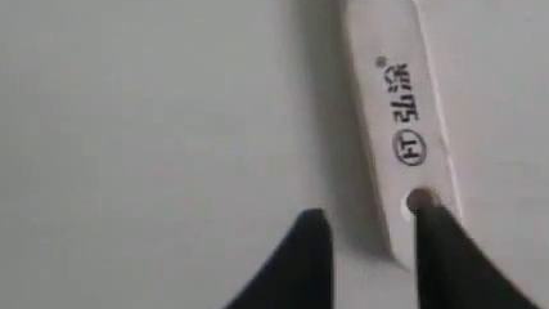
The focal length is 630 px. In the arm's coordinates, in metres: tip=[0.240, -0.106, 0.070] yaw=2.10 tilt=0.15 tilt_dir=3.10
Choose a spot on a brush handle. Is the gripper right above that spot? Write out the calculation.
Brush handle: at (395, 90)
Going straight down, the gripper lands at: (349, 122)
Offset right in the image ~ 0.014 m
Offset up in the image ~ 0.014 m
Image right, in the arm's axes = (cos(yaw), sin(yaw)) = (cos(2.10), sin(2.10)) = (-0.505, 0.863)
Image up, in the arm's axes = (-sin(yaw), cos(yaw)) = (-0.863, -0.505)
Move = offset right * image right + offset up * image up = 0.014 * (-0.505, 0.863) + 0.014 * (-0.863, -0.505) = (-0.019, 0.005) m
Goal = tip + move = (0.240, -0.106) + (-0.019, 0.005) = (0.221, -0.101) m
Distance to move = sqrt((-0.019)**2 + 0.005**2) = 0.01965 m
Lined up (within 0.02 m)? 0.01965 < 0.02, so yes
